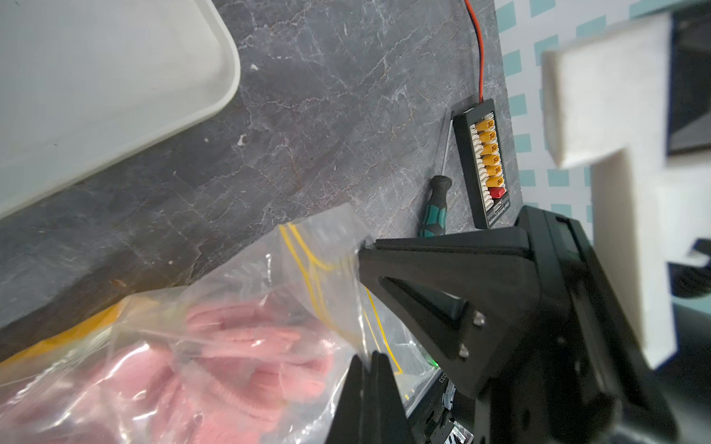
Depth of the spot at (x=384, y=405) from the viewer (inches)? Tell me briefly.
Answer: The camera is separated from the spot at (x=384, y=405) by 3 inches.
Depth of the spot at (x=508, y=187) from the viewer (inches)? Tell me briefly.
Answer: The camera is separated from the spot at (x=508, y=187) by 16 inches.
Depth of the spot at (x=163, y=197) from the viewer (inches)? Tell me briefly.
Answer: The camera is separated from the spot at (x=163, y=197) by 6 inches.
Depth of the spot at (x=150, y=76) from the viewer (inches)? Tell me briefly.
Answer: The camera is separated from the spot at (x=150, y=76) by 6 inches.
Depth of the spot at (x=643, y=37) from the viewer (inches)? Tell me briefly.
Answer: The camera is separated from the spot at (x=643, y=37) by 2 inches.
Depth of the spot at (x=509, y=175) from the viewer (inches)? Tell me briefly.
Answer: The camera is separated from the spot at (x=509, y=175) by 16 inches.
